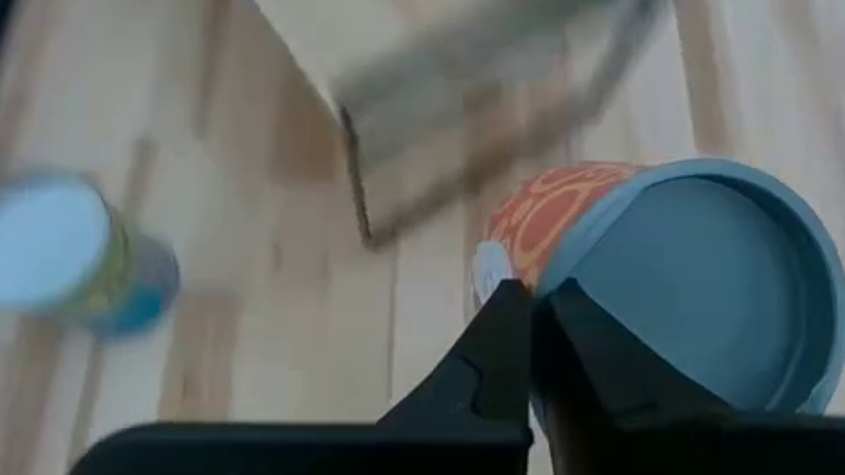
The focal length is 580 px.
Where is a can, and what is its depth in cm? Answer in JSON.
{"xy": [58, 260], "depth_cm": 26.5}
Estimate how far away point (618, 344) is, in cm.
7.7
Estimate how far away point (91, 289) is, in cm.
27.2
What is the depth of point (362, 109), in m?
0.254
